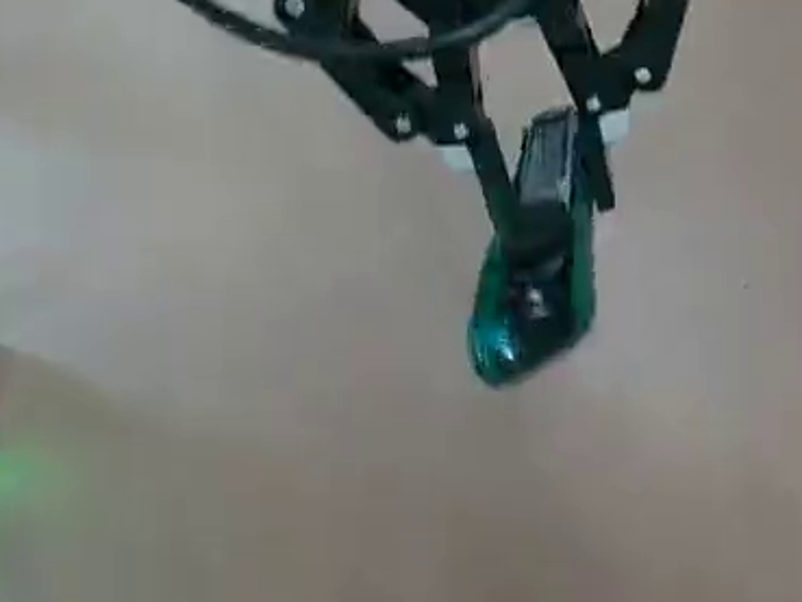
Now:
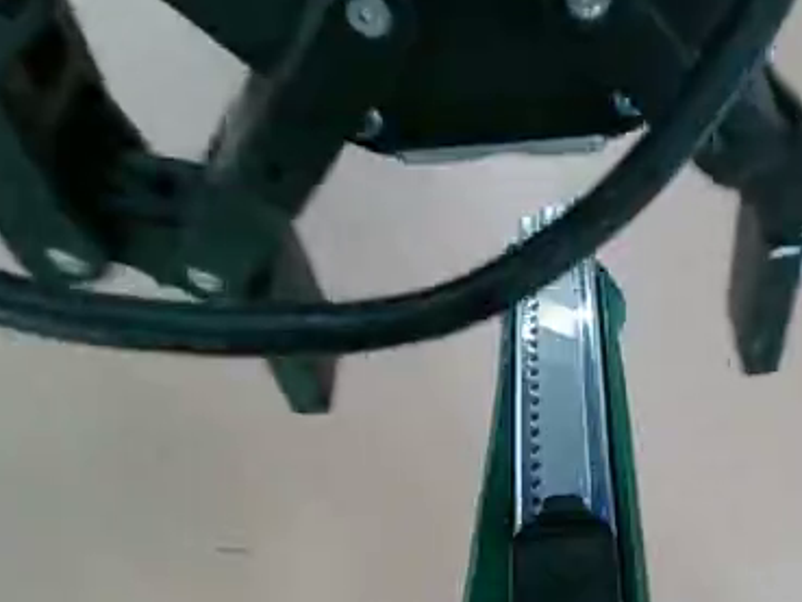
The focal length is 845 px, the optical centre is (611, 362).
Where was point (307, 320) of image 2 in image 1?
moved
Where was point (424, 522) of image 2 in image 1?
[511, 588]
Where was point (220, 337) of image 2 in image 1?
moved
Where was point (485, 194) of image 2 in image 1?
hidden
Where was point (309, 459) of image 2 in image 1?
[412, 537]
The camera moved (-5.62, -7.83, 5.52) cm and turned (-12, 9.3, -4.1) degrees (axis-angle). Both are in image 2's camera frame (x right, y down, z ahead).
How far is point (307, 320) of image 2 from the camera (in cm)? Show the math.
Same point in image 1: it moved, so can't triangulate
Depth ~ 10.8 cm
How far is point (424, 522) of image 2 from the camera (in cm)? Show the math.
Same point in image 1: (511, 588)
Lens distortion: small
Corrected for the turn = (511, 588) rotated by (12, -9.3, 4.1) degrees = (363, 398)
Parallax in y = 398 - 522 = -124 px
Pixels from centre = 398 - 362 = 36 px
Depth = (focal length * move down - pixels from centre * move ahead) / parallax = (845 * (-7.83) - 36 * 5.52) / (-124) = (-6616.35 - 198.72) / (-124) = -6815.07 / (-124) = 55.0 cm
